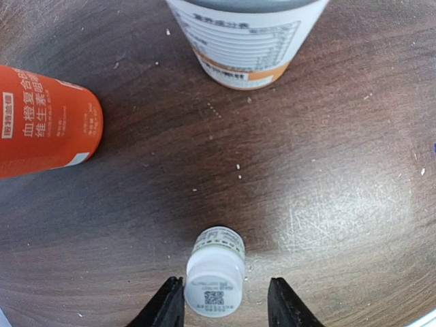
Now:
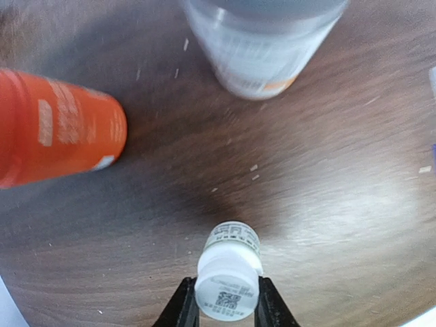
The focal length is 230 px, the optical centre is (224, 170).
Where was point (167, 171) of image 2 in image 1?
[144, 169]
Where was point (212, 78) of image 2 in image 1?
[194, 69]
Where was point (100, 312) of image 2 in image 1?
[80, 315]
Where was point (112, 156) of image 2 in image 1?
[86, 152]
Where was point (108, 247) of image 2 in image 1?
[85, 249]
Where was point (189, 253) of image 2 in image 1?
[168, 258]
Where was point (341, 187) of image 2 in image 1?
[332, 189]
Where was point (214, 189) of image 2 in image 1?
[194, 190]
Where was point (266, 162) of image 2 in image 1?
[251, 161]
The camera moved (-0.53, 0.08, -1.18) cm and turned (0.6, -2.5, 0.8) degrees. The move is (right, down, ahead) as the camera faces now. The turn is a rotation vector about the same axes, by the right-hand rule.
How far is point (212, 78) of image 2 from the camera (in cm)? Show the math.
Same point in image 1: (194, 69)
Lens distortion: too large to triangulate
Depth ≈ 14.0 cm
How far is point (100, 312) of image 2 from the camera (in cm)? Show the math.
Same point in image 1: (80, 315)
Lens distortion: too large to triangulate
Depth ≈ 17.5 cm
